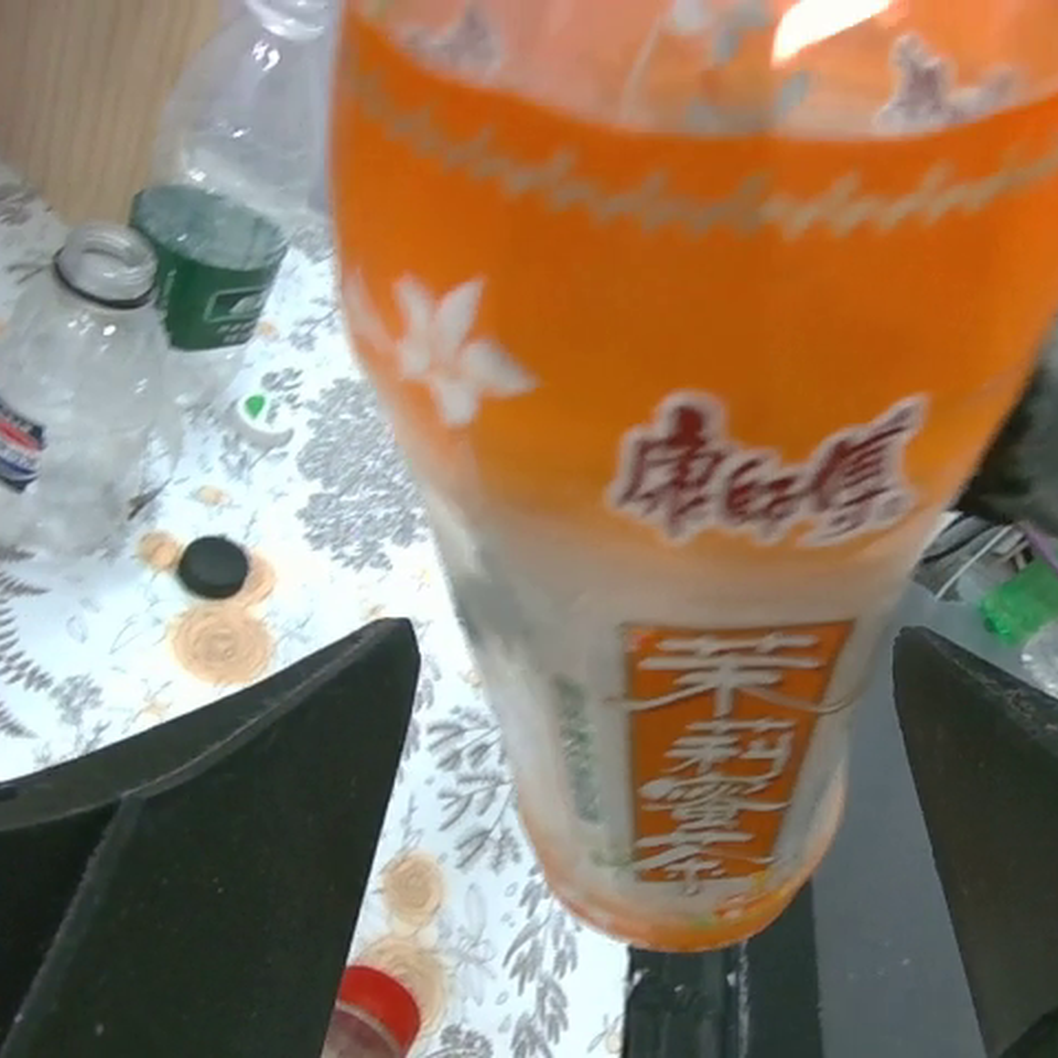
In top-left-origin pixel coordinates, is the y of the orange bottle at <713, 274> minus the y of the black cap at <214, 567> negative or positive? negative
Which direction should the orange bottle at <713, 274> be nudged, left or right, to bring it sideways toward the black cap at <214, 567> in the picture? left
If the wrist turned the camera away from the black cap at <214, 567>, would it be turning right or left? right
